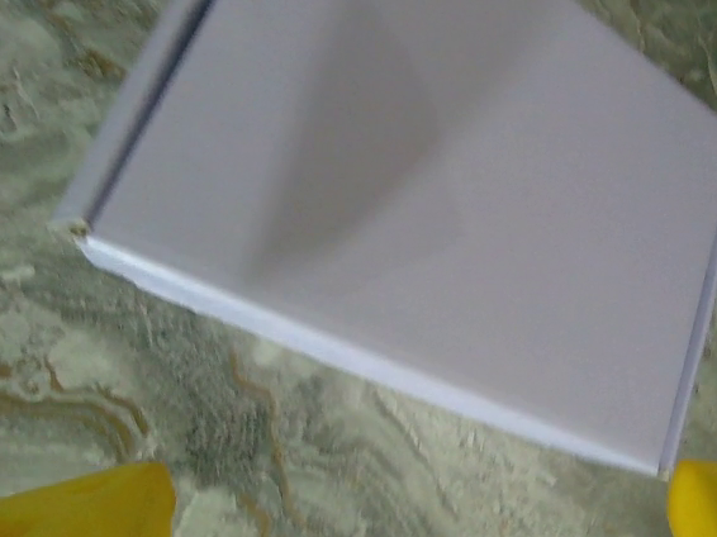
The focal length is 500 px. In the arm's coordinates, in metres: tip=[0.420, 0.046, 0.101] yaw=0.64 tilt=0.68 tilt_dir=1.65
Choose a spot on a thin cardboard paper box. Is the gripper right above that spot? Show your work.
Thin cardboard paper box: pixel (463, 202)
Spot straight below the gripper: (321, 434)
Offset right in the picture ≈ 0.032 m
Offset up in the picture ≈ 0.072 m
Picture right, in the arm's axes = (cos(yaw), sin(yaw)) = (cos(0.64), sin(0.64)) = (0.802, 0.597)
Picture up, in the arm's axes = (-sin(yaw), cos(yaw)) = (-0.597, 0.802)
Move = offset right × picture right + offset up × picture up = 0.032 × (0.802, 0.597) + 0.072 × (-0.597, 0.802) = (-0.017, 0.077) m
New position = tip + move = (0.420, 0.046) + (-0.017, 0.077) = (0.403, 0.123) m
Distance to move = √((-0.017)² + 0.077²) = 0.079 m
Lined up (within 0.02 m)? 0.079 ≥ 0.02, so no
